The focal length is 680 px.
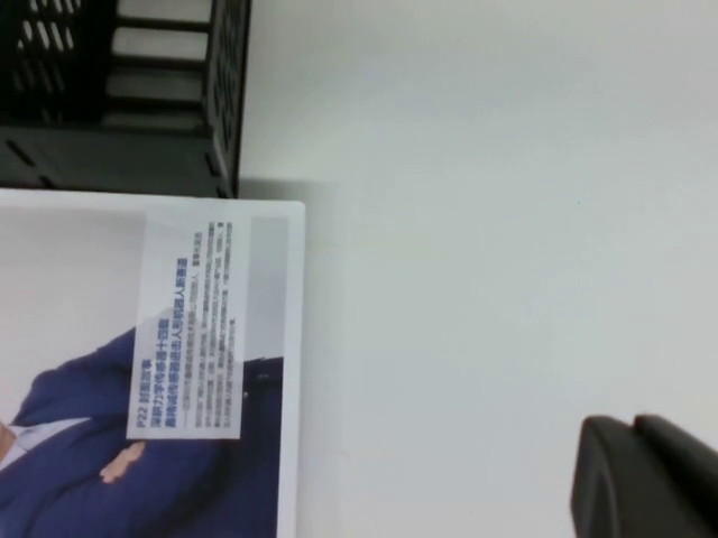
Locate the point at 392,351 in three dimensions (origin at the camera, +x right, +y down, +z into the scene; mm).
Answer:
(18, 35, 348)

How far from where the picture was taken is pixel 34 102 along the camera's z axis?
313 mm

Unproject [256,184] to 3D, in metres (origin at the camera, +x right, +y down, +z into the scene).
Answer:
(-0.054, -0.054, 0.367)

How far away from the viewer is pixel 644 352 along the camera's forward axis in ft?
1.175

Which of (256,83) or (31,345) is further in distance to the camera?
(256,83)

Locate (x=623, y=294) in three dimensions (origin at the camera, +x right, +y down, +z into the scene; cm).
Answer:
(14.2, 0.5, 36.6)

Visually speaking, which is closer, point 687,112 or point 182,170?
point 182,170

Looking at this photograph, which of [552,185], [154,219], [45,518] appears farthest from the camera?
[552,185]

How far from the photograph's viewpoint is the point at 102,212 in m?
0.336

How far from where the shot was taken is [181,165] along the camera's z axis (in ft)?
0.992

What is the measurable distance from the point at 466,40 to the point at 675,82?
12.5 cm

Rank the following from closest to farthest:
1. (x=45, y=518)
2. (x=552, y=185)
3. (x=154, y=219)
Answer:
1. (x=45, y=518)
2. (x=154, y=219)
3. (x=552, y=185)

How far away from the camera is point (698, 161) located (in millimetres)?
389

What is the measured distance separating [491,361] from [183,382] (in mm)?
154

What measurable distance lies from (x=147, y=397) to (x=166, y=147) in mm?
115

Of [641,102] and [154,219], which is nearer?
[154,219]

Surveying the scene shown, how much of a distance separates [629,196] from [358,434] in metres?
0.199

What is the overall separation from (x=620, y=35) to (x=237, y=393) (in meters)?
0.304

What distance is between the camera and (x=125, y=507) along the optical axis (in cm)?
30.3

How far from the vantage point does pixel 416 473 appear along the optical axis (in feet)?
1.097

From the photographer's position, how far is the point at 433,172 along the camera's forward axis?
14.81 inches

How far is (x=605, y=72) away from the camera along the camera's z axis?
1.311 ft

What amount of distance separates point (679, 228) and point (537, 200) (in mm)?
79
